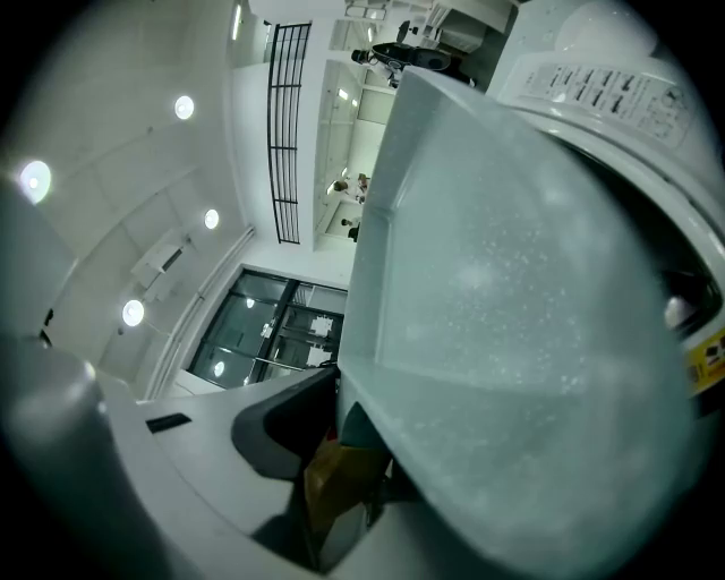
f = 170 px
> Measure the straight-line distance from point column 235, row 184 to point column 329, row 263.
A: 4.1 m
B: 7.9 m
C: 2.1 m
A
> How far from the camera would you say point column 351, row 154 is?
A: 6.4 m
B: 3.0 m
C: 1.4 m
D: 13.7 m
A
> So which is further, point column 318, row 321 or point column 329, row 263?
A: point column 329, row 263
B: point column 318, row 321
A
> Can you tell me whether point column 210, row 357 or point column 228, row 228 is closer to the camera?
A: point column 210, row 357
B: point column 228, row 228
A
